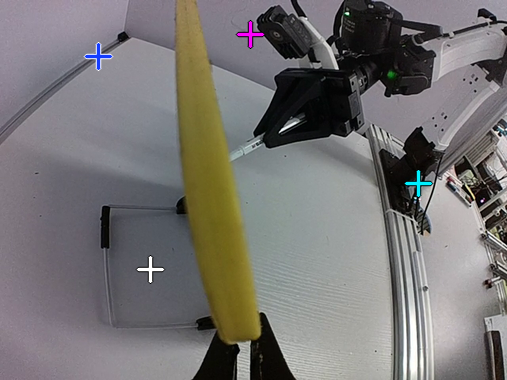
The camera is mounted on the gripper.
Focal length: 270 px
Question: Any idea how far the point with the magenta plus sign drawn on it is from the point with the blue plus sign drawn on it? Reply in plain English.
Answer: Around 363mm.

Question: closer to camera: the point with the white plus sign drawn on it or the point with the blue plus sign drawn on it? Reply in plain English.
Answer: the point with the white plus sign drawn on it

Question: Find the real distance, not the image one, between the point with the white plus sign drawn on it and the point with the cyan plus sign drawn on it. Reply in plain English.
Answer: Roughly 610mm.

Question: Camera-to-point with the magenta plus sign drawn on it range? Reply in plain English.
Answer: I'd say 578mm.

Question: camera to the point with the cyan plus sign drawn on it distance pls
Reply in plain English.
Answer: Roughly 572mm from the viewpoint.

